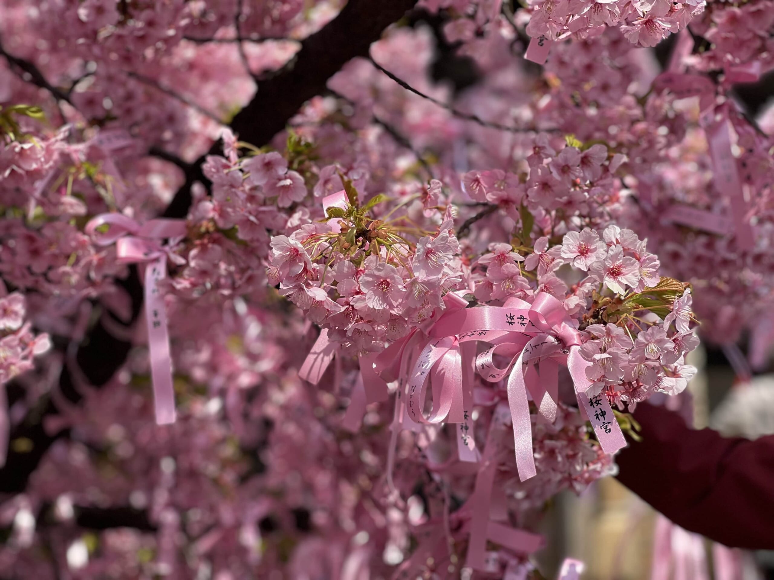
the ribbon tail at x=159, y=343 end-to-end length: 12.5 cm
width (the thin twig at x=449, y=107): 0.4 cm
width of the pale pink flower at x=616, y=271 in scene: 3.0 cm
the cherry blossom cluster at x=605, y=306 measured length: 15.0 cm
the thin twig at x=449, y=107 measured length: 17.3 cm
